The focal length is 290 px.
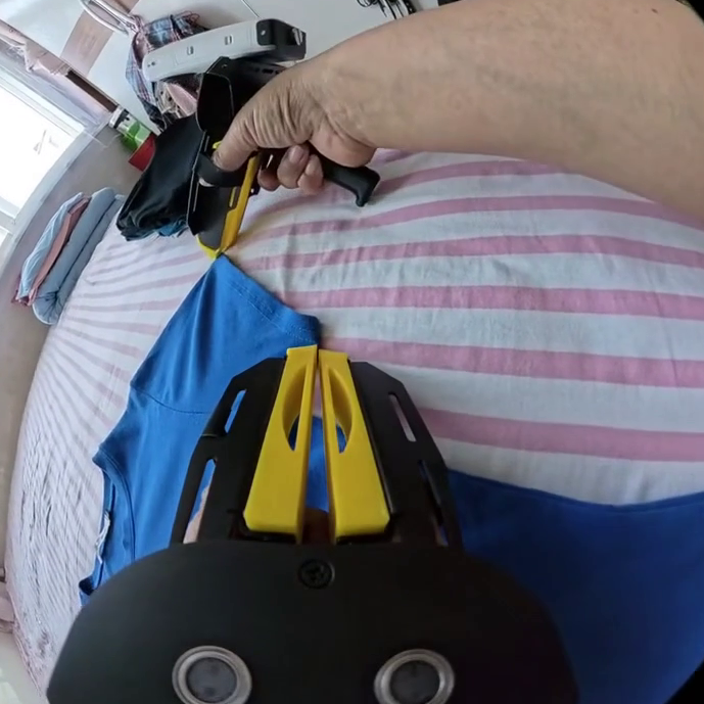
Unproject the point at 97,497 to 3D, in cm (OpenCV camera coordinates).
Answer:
(-47.5, 28.6, 36.5)

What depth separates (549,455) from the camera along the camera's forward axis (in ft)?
0.550

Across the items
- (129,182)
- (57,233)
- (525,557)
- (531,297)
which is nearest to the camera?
(525,557)

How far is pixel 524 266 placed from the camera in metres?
0.214

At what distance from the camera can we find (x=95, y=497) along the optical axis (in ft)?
1.210

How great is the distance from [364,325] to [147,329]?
17.34 inches

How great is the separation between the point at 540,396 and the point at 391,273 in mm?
165

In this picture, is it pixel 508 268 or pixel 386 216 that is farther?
pixel 386 216

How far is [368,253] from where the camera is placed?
0.285 m

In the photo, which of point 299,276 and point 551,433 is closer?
point 551,433

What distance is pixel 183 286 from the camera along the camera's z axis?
443 millimetres

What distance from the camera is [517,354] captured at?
199mm

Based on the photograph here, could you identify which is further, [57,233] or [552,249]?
[57,233]

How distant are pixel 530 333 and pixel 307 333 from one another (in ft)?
0.638

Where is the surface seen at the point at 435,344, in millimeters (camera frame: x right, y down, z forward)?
(68, -6, 229)

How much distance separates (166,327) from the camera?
39.8 cm

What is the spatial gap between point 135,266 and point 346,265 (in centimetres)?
67.2

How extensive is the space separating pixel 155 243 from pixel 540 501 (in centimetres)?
85.0

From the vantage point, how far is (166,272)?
50.1 cm

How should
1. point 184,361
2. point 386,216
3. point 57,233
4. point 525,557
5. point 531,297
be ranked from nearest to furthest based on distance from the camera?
point 525,557 < point 531,297 < point 386,216 < point 184,361 < point 57,233

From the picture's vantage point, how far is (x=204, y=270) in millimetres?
424

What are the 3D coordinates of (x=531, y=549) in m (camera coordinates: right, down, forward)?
(0.123, 0.126, 0.144)

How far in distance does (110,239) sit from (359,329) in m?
1.293
